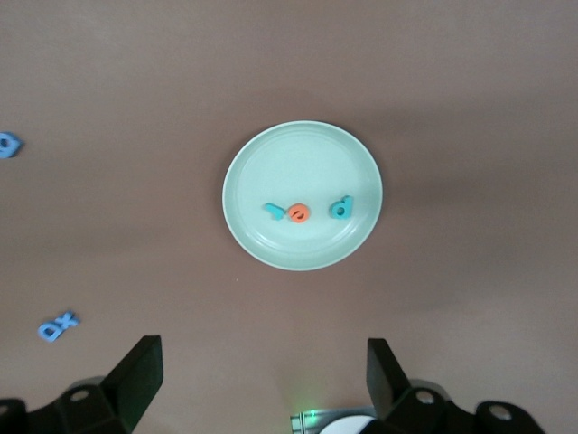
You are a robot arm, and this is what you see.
Q: Looking at the green plate, how wide is it, in mm? Digits only.
A: 198
Q: What's the camera's distance to the green plate, in mm? Digits only.
A: 438
